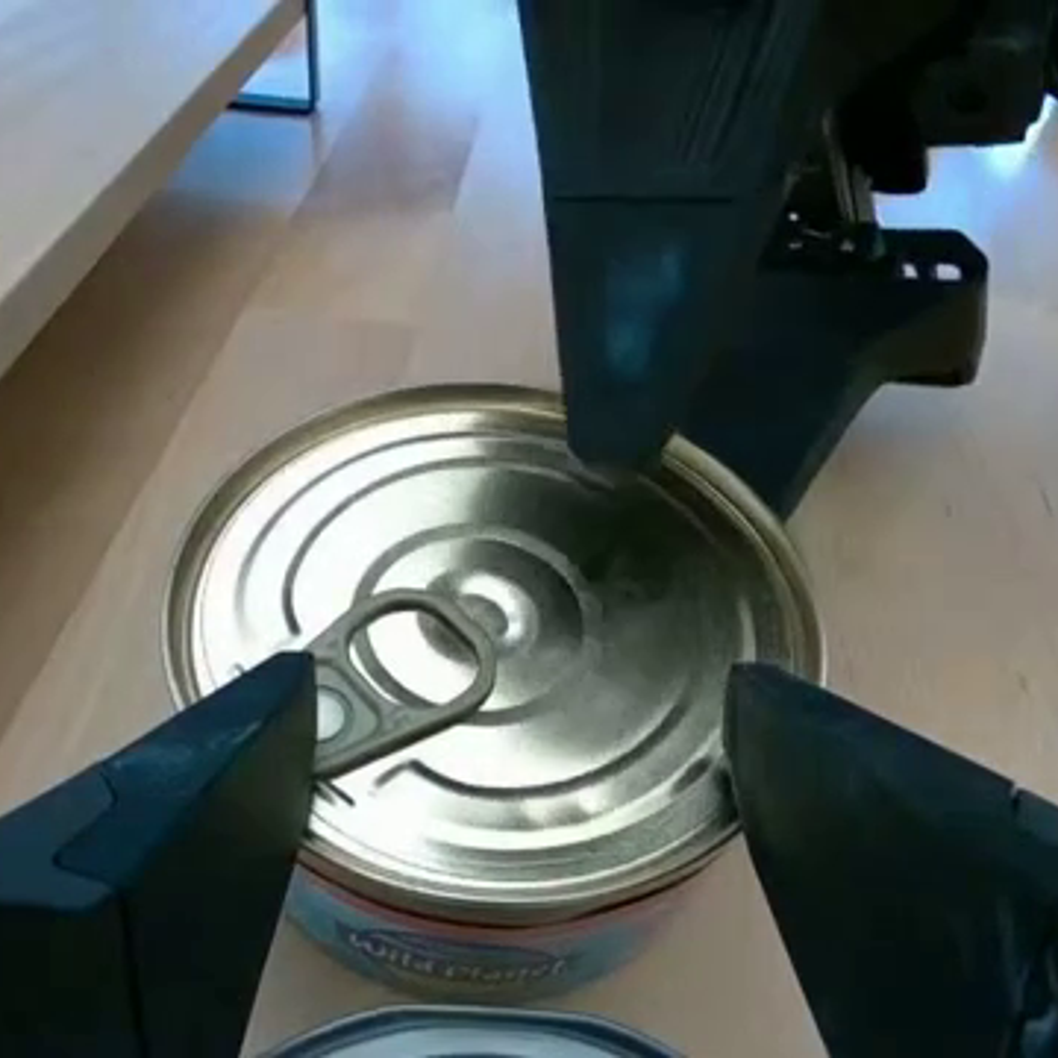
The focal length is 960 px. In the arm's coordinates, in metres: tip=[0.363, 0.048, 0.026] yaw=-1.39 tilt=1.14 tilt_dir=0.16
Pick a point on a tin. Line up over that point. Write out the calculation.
Tin: at (506, 847)
Where the gripper would land: (520, 717)
Offset right in the image ≈ -0.002 m
Offset up in the image ≈ -0.016 m
Image right, in the arm's axes = (cos(yaw), sin(yaw)) = (cos(-1.39), sin(-1.39)) = (0.180, -0.984)
Image up, in the arm's axes = (-sin(yaw), cos(yaw)) = (0.984, 0.180)
Move = offset right × image right + offset up × image up = -0.002 × (0.180, -0.984) + (-0.016) × (0.984, 0.180) = (-0.016, -0.001) m
Goal = tip + move = (0.363, 0.048) + (-0.016, -0.001) = (0.347, 0.047) m
Distance to move = √((-0.016)² + (-0.001)²) = 0.016 m
Lined up to begin with (within 0.02 m)? 0.016 < 0.02, so yes
